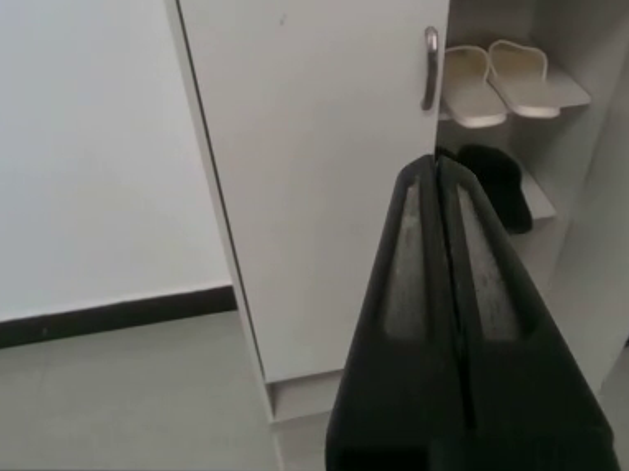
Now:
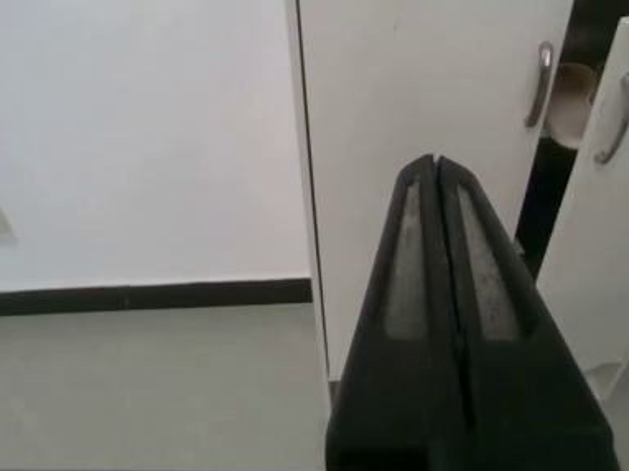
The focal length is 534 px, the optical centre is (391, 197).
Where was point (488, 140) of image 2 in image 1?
[389, 127]
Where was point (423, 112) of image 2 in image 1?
[321, 104]
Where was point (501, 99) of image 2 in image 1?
[396, 86]
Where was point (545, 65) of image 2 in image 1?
[433, 49]
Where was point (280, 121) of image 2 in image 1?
[188, 127]
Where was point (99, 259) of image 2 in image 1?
[9, 290]
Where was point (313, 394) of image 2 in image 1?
[249, 400]
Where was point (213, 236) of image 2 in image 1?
[131, 252]
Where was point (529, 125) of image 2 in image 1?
[425, 109]
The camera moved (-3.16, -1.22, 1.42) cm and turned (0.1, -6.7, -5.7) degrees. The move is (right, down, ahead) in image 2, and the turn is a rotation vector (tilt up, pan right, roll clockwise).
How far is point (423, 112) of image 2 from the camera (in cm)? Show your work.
Match in image 1: (321, 104)
Lens distortion: small
Without the rotation = (321, 104) rotated by (-0.1, 6.7, 5.7) degrees = (393, 102)
Parallax in x = 393 − 423 = -30 px
Pixels from centre = 393 − 391 = 2 px
Depth = (focal length × move right − pixels from centre × move ahead) / parallax = (534 × (-3.16) − 2 × 1.42) / (-30) = (-1687.44 − 2.84) / (-30) = -1690.28 / (-30) = 56.3 cm
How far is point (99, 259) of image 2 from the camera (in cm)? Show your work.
Match in image 1: (9, 290)
Lens distortion: small
Without the rotation = (9, 290) rotated by (-0.1, 6.7, 5.7) degrees = (90, 252)
Parallax in x = 90 − 99 = -9 px, too small to triangulate
Depth ≈ 108.2 cm
